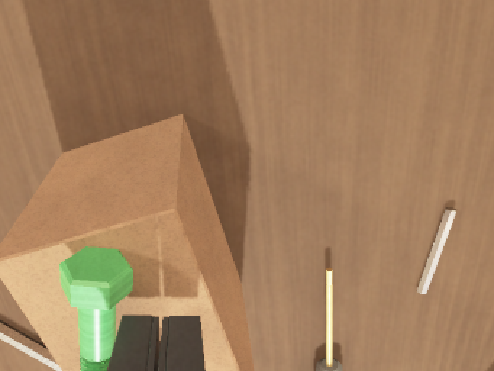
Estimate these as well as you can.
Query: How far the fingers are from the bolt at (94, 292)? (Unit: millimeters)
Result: around 28 mm
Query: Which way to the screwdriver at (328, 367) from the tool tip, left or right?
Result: right
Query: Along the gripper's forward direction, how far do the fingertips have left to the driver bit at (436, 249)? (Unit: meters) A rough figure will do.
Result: around 0.10 m
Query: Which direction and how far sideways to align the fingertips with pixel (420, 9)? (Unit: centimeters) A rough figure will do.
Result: 10 cm right
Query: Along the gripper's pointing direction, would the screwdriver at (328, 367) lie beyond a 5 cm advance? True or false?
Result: true
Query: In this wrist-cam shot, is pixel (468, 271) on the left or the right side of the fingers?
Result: right
